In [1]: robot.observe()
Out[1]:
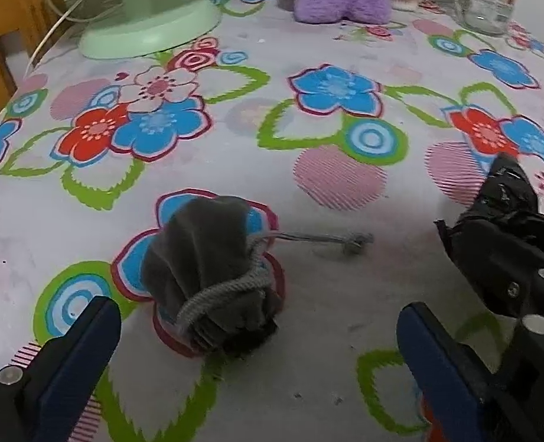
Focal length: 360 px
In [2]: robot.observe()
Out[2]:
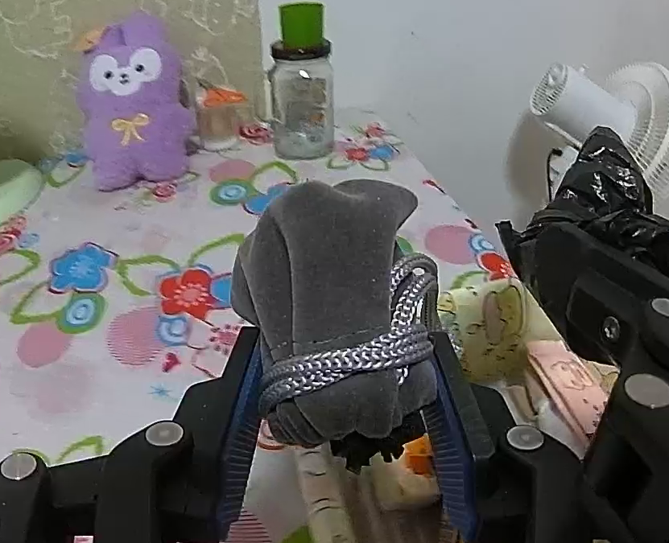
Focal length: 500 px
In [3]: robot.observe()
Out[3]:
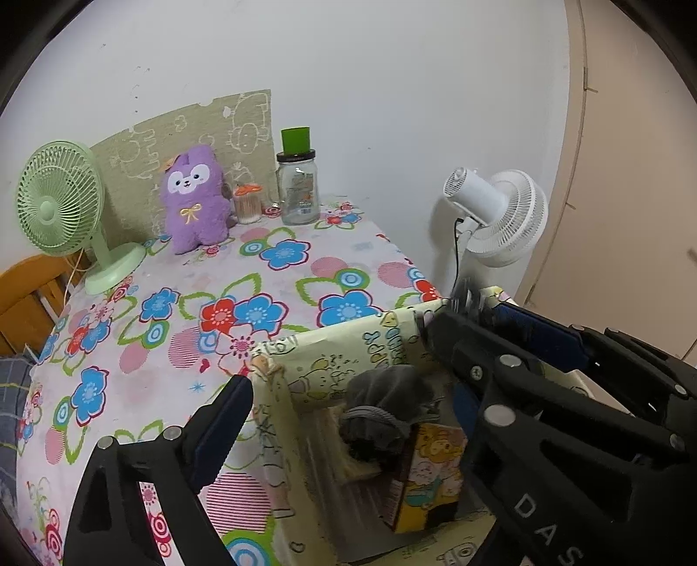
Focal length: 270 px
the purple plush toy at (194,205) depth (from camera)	40.9 cm
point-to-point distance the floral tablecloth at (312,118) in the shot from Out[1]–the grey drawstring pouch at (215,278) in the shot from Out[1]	16.1 cm
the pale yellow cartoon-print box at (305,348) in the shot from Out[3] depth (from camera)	16.0 cm
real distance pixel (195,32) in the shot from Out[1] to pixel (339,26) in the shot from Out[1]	15.9 cm
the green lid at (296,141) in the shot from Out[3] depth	40.1 cm
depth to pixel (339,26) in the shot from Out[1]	36.0 cm
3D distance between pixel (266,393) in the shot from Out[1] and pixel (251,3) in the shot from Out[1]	45.0 cm
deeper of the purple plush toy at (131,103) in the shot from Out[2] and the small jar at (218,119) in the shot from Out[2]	the small jar
